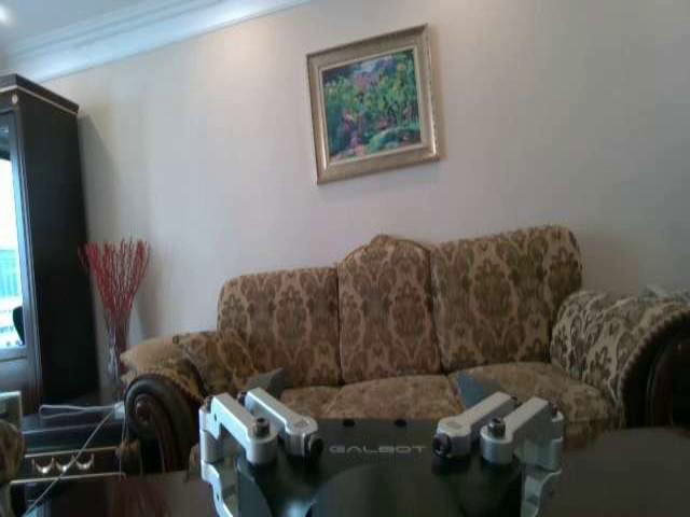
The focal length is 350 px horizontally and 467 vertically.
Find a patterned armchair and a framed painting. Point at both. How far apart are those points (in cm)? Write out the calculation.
Patterned armchair: pixel (372, 336), depth ≈ 189.3 cm
Framed painting: pixel (370, 85), depth ≈ 225.0 cm
Difference across the image ≈ 115.5 cm
Depth difference = 225.0 - 189.3 = 35.7 cm
Total distance = √(difference across the image² + depth difference²) = √(115.5² + 35.7²) = 120.9 cm
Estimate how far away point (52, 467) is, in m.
1.649
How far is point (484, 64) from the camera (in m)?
2.147
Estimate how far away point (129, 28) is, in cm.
253.2
